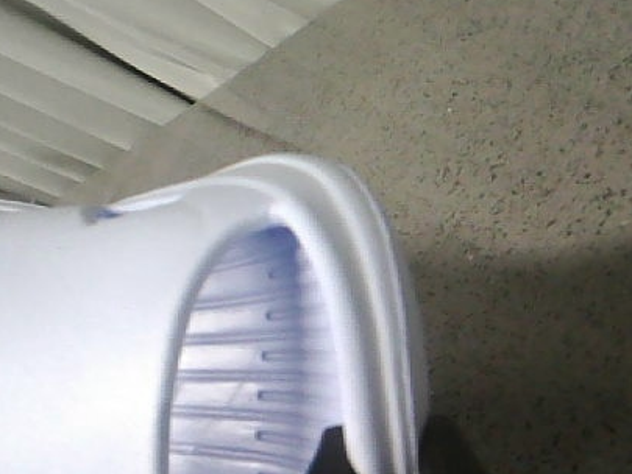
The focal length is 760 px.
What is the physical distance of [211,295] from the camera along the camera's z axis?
162mm

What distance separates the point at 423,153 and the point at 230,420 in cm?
31.2

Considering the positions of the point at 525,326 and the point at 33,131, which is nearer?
the point at 525,326

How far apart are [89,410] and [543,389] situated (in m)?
0.209

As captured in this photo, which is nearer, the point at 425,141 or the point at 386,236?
the point at 386,236

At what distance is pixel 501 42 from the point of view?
42.4cm

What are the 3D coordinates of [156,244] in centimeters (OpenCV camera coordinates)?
(-2.8, 0.1, 13.9)

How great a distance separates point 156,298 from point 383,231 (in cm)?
4.0

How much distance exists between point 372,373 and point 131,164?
107.4 centimetres

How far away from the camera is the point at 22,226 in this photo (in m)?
0.163

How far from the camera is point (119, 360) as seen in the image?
129mm

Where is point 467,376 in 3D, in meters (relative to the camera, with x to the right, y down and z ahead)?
(0.067, 0.062, 0.333)

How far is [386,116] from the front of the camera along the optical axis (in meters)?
0.509

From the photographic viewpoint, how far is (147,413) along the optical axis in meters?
0.122

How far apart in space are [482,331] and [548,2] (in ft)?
0.606

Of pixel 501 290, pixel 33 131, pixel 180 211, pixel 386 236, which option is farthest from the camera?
pixel 33 131

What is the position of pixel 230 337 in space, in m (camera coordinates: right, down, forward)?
(-0.018, 0.021, 0.160)

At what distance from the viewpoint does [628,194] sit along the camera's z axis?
0.977 ft

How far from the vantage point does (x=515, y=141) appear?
1.232 ft

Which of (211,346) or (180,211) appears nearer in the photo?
(180,211)

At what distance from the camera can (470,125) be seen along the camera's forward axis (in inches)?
16.38

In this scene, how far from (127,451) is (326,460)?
1.52 inches

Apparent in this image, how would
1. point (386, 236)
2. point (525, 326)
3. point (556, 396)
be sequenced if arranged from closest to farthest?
point (386, 236) → point (556, 396) → point (525, 326)
